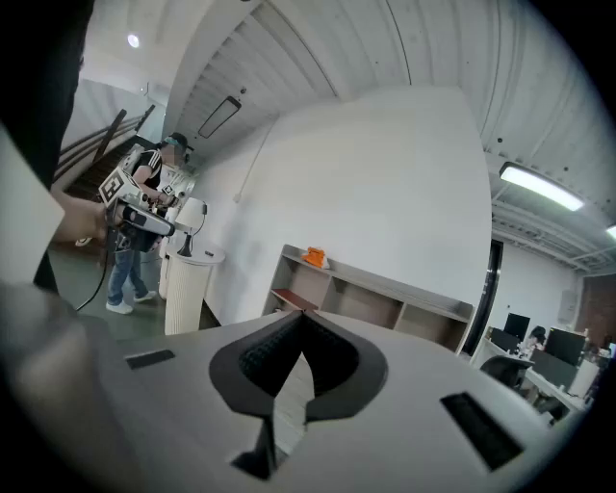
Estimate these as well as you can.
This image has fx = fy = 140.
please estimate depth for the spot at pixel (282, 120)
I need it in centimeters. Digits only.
149.7
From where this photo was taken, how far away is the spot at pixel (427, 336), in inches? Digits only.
17.5
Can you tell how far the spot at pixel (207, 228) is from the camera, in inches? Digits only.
72.4
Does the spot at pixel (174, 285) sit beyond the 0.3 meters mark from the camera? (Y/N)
Y.
